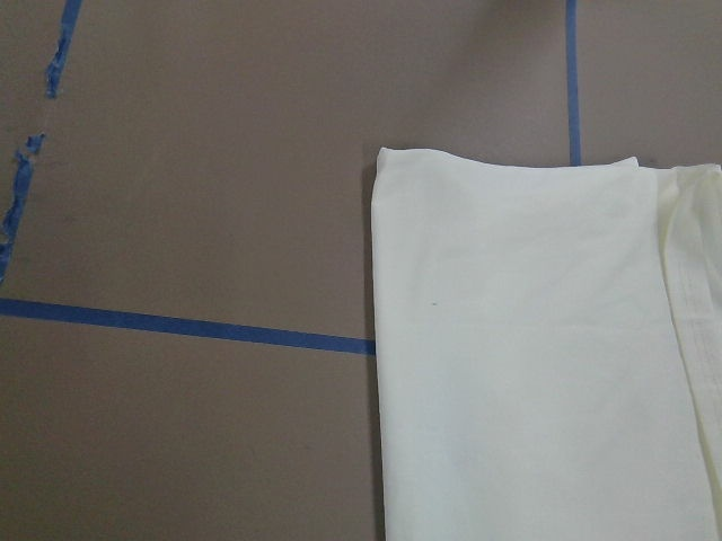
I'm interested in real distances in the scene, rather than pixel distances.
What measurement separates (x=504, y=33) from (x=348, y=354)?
1.012 ft

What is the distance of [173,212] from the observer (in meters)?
0.348

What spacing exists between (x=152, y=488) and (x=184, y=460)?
22 millimetres

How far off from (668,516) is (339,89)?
0.388 m

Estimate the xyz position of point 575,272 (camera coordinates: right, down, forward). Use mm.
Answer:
(166, -1, 407)

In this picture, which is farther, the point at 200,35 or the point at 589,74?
the point at 589,74

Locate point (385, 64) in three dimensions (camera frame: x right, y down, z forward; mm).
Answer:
(19, -165, 415)

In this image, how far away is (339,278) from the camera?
1.184 ft

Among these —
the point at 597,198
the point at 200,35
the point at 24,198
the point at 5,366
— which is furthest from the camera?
the point at 597,198

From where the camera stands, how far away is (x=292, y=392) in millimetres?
333

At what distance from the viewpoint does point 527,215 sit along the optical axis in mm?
409

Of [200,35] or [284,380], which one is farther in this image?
[200,35]

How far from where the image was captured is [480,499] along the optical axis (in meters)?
0.338

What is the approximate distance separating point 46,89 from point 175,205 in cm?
11.7

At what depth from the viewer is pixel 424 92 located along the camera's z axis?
416mm

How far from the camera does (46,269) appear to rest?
0.321m

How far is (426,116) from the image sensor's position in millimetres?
411

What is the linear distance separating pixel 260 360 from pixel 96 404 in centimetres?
9.7

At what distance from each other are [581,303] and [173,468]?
306 millimetres

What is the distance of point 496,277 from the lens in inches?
15.35

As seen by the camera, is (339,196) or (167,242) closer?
(167,242)

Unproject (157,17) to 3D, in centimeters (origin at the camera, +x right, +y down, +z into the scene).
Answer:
(-14.9, -18.7, 38.1)

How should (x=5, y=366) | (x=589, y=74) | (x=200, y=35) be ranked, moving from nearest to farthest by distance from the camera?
1. (x=5, y=366)
2. (x=200, y=35)
3. (x=589, y=74)
